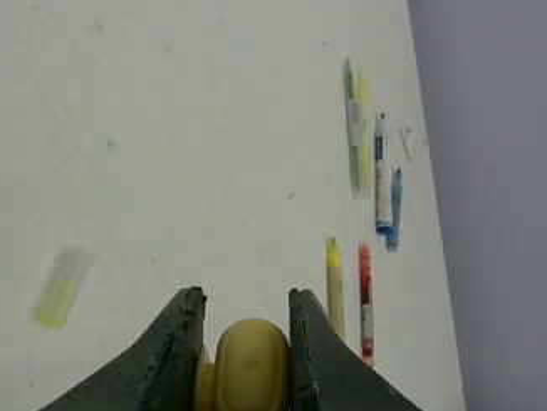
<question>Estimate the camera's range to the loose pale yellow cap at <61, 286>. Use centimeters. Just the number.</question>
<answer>32.1</answer>
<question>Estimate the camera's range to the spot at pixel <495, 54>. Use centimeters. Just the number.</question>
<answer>86.8</answer>
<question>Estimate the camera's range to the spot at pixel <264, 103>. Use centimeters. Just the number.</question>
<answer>51.3</answer>
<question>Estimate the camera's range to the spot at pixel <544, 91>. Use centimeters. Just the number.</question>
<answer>83.3</answer>
